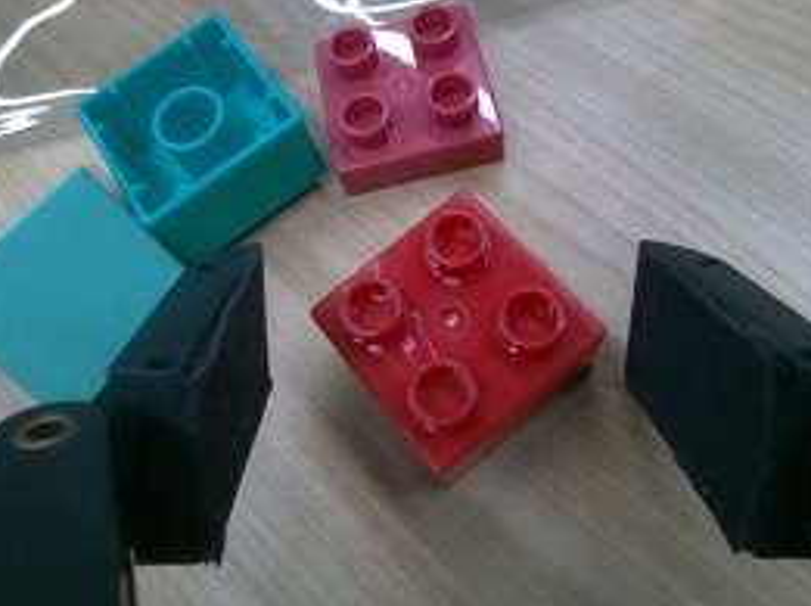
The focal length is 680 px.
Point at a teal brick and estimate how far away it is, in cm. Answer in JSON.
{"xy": [200, 135], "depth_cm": 12.5}
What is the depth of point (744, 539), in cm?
6.8
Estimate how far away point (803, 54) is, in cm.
12.7
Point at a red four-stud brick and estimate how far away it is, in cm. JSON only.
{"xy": [458, 337], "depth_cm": 9.8}
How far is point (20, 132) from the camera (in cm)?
15.1
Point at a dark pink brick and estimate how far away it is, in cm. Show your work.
Pixel: (408, 94)
Opposite edges: (389, 27), (425, 178)
Apparent span = sqrt((425 - 389)^2 + (178 - 27)^2) = 155 px
Actual span ≈ 3.1 cm
Depth = focal length * actual span / apparent span = 680 * 3.1 / 155 = 13.6 cm
